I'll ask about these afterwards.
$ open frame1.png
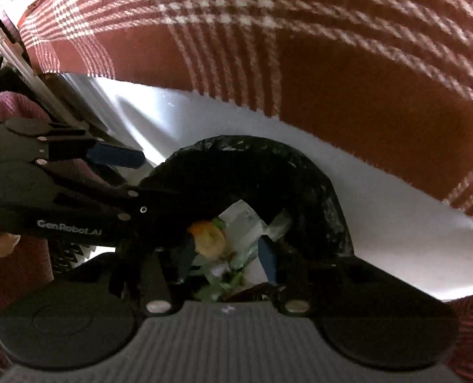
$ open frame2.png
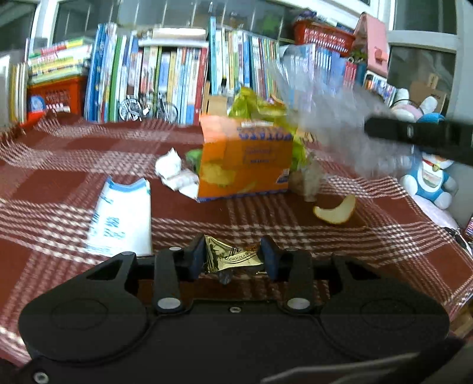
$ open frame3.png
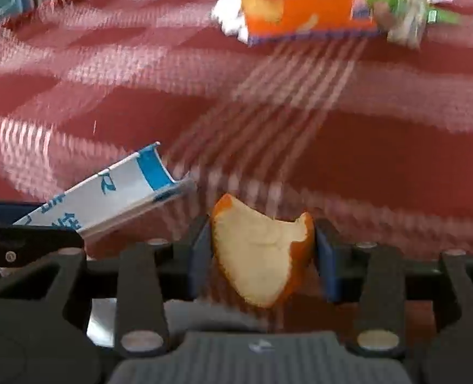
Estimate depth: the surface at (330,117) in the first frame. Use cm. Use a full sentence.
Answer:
The surface at (330,117) in the first frame sits 11.5 cm from the camera.
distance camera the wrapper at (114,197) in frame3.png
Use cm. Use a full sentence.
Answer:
The camera sees the wrapper at (114,197) in frame3.png at a depth of 22.0 cm.
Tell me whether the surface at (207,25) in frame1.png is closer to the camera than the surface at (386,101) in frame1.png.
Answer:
no
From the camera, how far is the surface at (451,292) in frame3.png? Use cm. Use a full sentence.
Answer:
The z-distance from the camera to the surface at (451,292) in frame3.png is 7.1 cm.
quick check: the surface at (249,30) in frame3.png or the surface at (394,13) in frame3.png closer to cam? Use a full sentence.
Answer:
Looking at the surface at (249,30) in frame3.png and the surface at (394,13) in frame3.png, the camera sits closer to the surface at (394,13) in frame3.png.
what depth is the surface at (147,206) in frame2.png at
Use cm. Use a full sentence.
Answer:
The surface at (147,206) in frame2.png is at a depth of 22.7 cm.
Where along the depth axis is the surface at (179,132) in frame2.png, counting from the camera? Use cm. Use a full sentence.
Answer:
The estimated depth of the surface at (179,132) in frame2.png from the camera is 49.1 cm.
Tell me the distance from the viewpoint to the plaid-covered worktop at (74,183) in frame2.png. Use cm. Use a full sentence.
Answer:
The camera is separated from the plaid-covered worktop at (74,183) in frame2.png by 24.1 cm.
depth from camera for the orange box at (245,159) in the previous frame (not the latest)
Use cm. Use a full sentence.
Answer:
Measured from the camera, the orange box at (245,159) in the previous frame (not the latest) is 24.9 cm away.
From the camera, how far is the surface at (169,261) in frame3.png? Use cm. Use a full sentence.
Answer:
The depth of the surface at (169,261) in frame3.png is 9.6 cm.
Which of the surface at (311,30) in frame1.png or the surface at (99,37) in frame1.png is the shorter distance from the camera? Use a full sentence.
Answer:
Of the two, the surface at (311,30) in frame1.png and the surface at (99,37) in frame1.png, the one nearest the camera is the surface at (311,30) in frame1.png.
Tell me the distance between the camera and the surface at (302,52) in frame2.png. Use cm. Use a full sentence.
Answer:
The distance between the camera and the surface at (302,52) in frame2.png comes out to 55.7 cm.
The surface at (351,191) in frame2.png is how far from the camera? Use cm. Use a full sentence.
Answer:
By my estimate, the surface at (351,191) in frame2.png is 37.0 cm from the camera.
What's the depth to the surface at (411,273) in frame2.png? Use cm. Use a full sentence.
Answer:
The surface at (411,273) in frame2.png lies at roughly 19.7 cm from the camera.
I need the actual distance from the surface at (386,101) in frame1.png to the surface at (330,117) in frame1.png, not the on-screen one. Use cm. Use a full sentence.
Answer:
A straight line from the surface at (386,101) in frame1.png to the surface at (330,117) in frame1.png would be 3.7 cm long.
